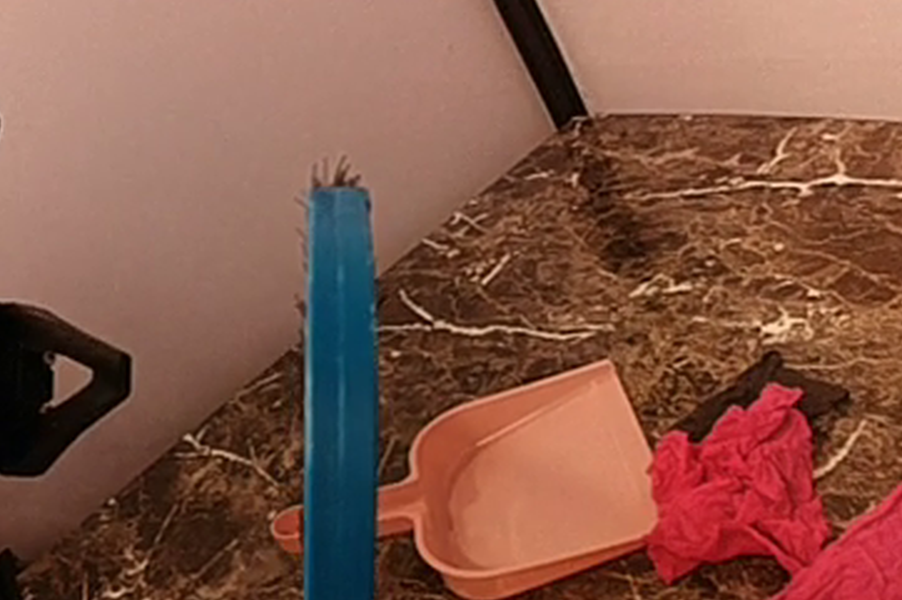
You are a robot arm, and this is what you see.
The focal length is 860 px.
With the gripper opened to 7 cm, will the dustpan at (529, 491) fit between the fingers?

No.

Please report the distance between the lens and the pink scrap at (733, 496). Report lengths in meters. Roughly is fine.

Maybe 0.34 m.

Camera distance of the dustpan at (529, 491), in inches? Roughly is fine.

The dustpan at (529, 491) sits about 17 in away.

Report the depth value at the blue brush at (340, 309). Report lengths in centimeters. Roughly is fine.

Maybe 9 cm.

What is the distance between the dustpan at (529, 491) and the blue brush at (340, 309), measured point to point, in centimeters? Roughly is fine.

Around 37 cm, point to point.

